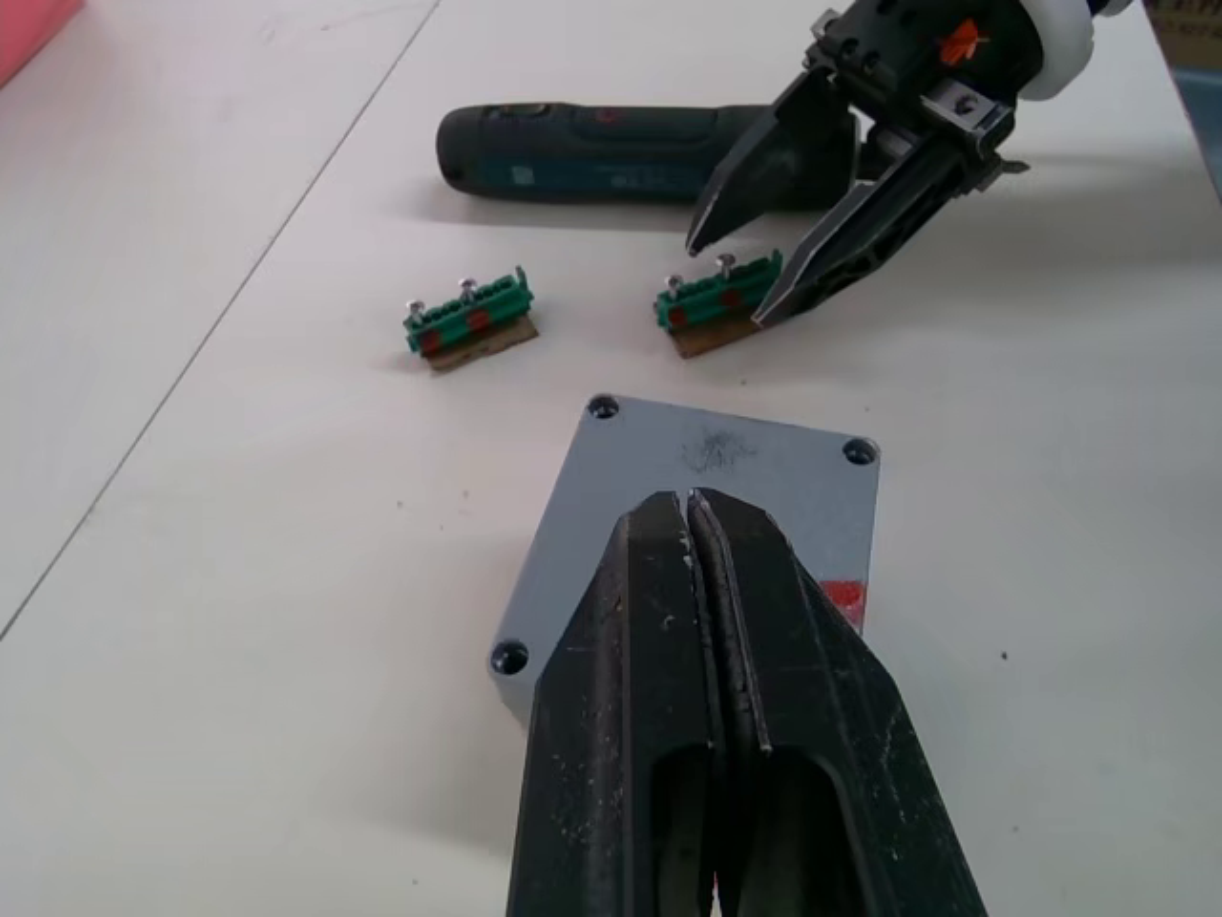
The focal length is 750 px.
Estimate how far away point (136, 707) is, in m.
0.22
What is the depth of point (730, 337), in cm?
27.2
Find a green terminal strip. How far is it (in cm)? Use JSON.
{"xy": [493, 304], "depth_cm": 27.6}
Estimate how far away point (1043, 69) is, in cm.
23.1
